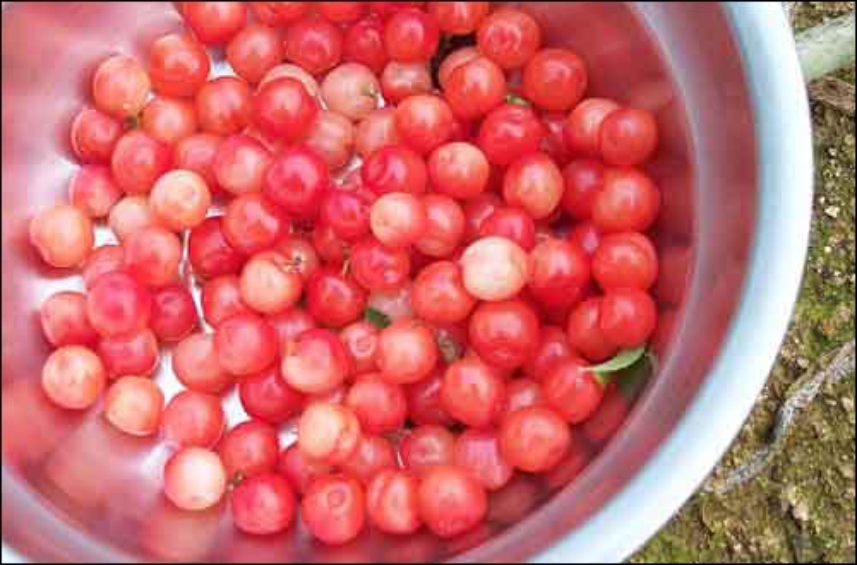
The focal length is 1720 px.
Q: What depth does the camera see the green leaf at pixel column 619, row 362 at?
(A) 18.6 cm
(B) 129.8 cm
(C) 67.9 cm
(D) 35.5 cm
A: D
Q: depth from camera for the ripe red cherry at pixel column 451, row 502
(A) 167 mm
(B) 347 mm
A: B
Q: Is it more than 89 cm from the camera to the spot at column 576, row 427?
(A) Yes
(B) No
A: B
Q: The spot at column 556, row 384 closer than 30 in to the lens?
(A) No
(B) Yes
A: B
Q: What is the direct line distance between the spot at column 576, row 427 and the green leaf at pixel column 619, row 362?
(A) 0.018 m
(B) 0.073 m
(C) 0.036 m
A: A
